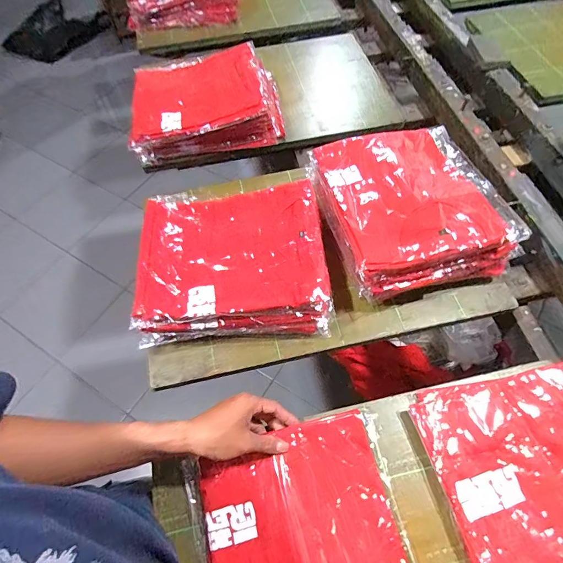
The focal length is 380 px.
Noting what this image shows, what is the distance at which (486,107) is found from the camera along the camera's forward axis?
0.90m

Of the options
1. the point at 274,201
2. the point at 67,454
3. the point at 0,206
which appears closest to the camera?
the point at 67,454

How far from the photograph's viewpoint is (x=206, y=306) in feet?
1.83

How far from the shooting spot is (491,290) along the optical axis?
627 mm

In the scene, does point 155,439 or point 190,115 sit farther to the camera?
point 190,115

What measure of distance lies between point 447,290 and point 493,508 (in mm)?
316

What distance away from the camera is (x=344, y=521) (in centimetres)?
45.9

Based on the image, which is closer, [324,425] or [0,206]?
[324,425]

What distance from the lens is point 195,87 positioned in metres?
0.82

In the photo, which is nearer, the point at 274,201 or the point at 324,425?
the point at 324,425

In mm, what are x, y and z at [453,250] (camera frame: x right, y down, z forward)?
(257, -46, 563)

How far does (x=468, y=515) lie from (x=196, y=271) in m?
0.49

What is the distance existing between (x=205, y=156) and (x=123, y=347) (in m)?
1.14

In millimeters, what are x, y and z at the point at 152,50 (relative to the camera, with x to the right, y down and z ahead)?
(-382, -683, 1115)

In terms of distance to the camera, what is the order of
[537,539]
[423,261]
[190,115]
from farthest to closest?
[190,115], [423,261], [537,539]

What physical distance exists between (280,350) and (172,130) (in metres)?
0.50

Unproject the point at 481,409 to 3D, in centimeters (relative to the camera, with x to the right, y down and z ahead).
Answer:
(27.2, 17.4, 51.3)

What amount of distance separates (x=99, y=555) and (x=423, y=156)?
0.71 metres

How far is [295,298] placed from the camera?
54.6 centimetres

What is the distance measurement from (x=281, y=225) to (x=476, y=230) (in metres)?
0.30

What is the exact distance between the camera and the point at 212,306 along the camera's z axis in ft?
1.82

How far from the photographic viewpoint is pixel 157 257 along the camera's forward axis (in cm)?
60.3

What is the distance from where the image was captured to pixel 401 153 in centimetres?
69.0
